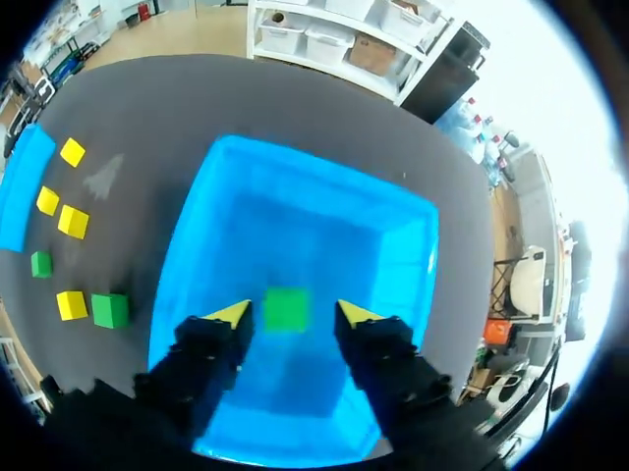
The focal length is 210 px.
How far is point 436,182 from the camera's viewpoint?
0.232 meters

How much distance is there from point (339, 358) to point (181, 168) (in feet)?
0.801

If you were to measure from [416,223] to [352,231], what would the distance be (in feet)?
0.197

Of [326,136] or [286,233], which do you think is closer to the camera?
[286,233]

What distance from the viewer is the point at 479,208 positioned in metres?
0.244

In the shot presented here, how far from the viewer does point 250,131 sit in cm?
20.2

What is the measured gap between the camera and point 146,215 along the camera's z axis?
6.52 inches

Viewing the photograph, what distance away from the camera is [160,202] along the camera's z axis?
0.171 m

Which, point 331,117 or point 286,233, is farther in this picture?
point 331,117

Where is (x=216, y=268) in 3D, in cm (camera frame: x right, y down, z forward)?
(-7.2, 3.3, 16.3)

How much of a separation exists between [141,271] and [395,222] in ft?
0.787

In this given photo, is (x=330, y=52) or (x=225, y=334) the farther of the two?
(x=330, y=52)

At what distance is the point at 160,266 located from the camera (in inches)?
6.26

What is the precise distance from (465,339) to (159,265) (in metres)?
0.388

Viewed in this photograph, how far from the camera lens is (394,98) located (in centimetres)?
110.4

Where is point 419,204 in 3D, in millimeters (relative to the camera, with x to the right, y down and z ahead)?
(87, -18, 136)

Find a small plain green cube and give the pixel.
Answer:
(286, 308)

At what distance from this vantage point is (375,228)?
0.186 meters
